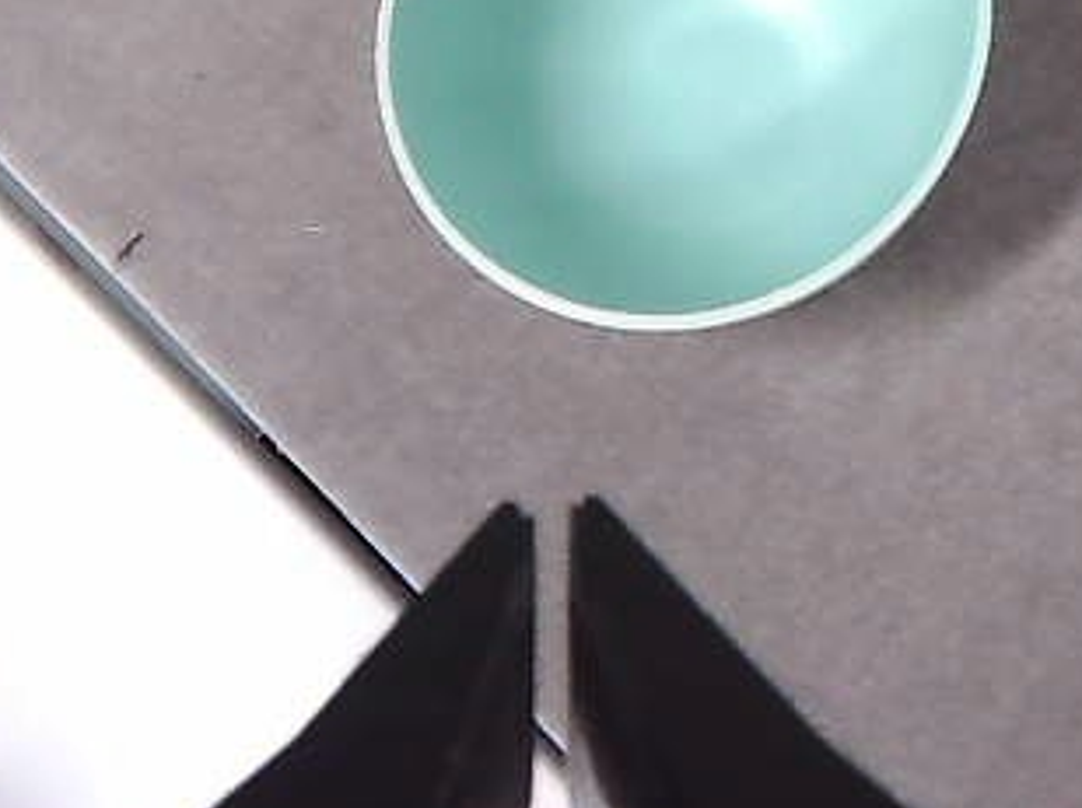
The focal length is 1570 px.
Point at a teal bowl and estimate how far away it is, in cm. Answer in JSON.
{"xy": [681, 40], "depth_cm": 36.1}
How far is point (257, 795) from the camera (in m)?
0.08
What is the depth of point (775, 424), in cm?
33.4
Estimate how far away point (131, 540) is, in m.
0.36
